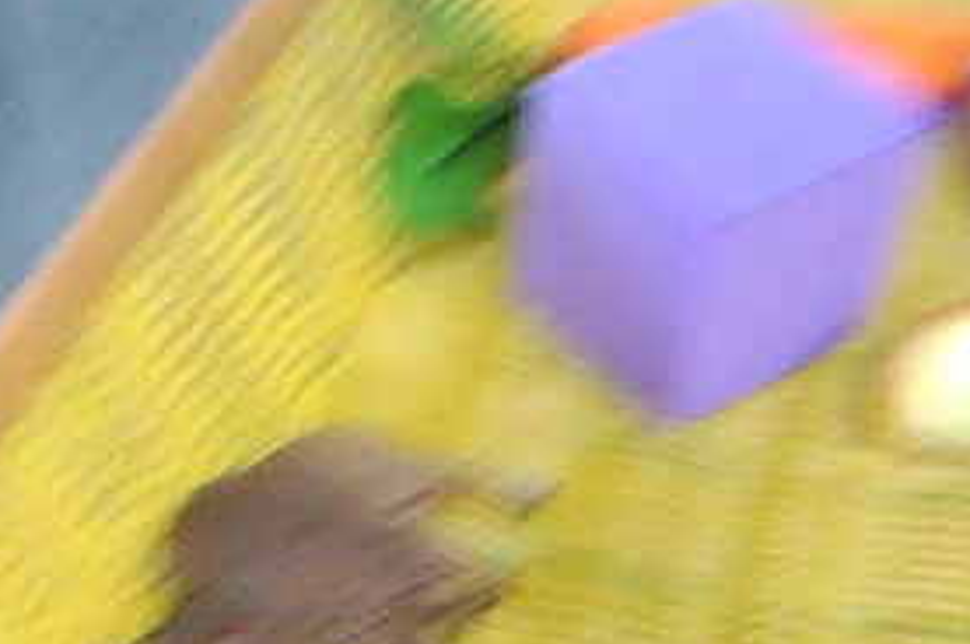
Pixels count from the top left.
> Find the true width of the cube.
Around 9.0 cm, I'd say.
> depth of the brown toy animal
The depth is 30.4 cm.
